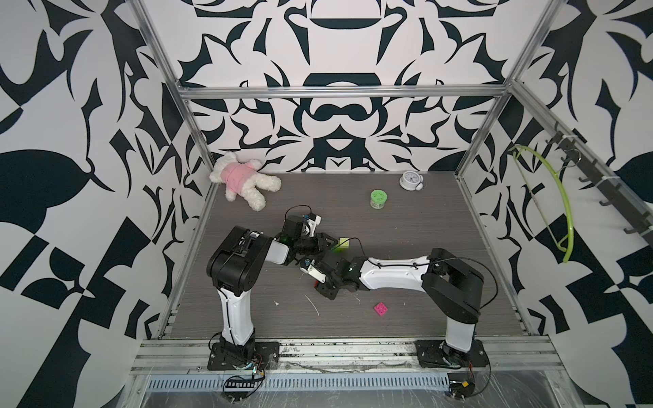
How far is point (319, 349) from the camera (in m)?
0.769
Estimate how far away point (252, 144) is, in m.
1.156
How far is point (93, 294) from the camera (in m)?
0.616
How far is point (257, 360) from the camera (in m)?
0.740
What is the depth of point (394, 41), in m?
0.834
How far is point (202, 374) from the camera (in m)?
0.727
